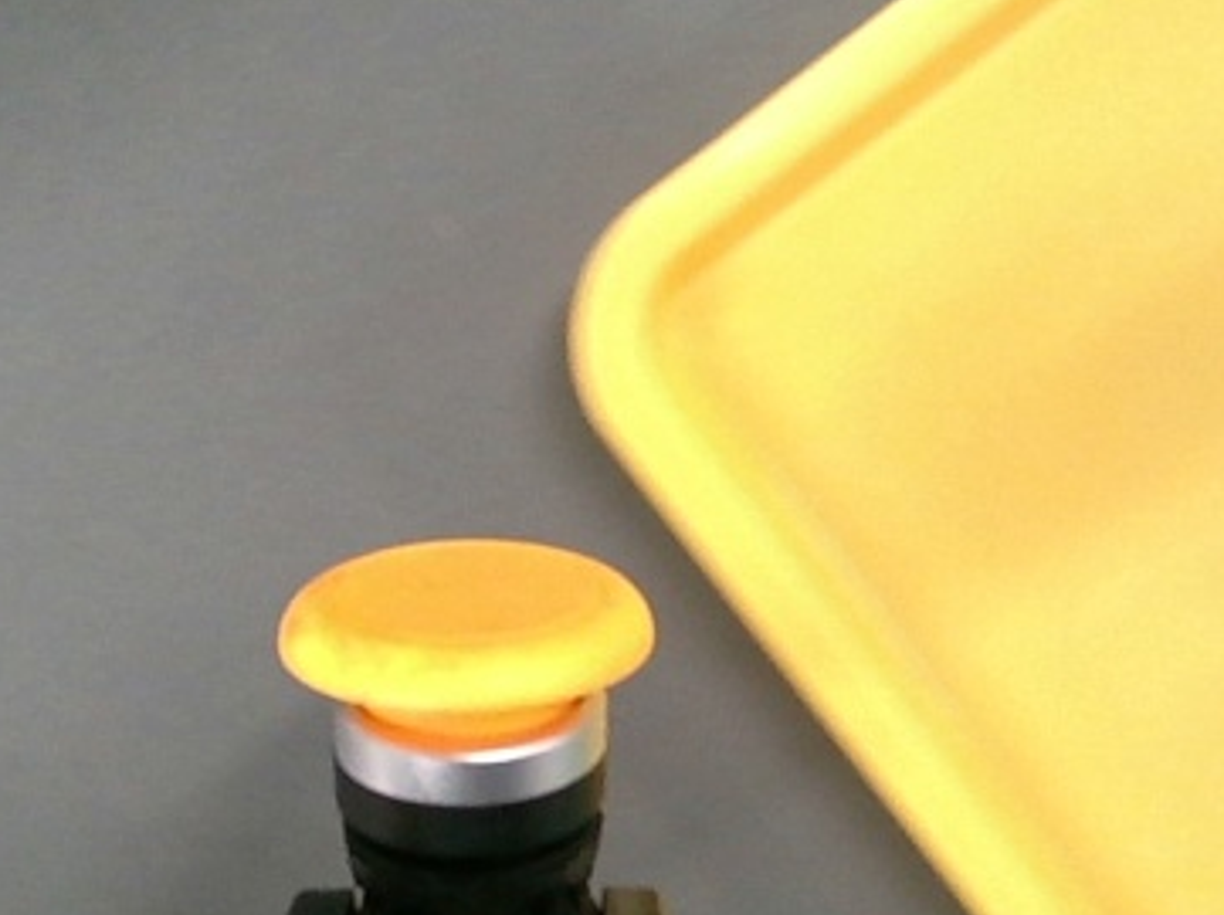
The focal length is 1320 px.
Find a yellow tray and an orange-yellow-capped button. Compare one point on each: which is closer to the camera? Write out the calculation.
Yellow tray: at (1035, 364), depth ≈ 31.9 cm
Orange-yellow-capped button: at (469, 645), depth ≈ 13.1 cm
Comparison: 13.1 < 31.9
Closer to the camera: orange-yellow-capped button
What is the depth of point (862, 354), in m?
0.316
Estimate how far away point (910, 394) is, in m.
0.319
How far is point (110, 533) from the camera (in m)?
0.319
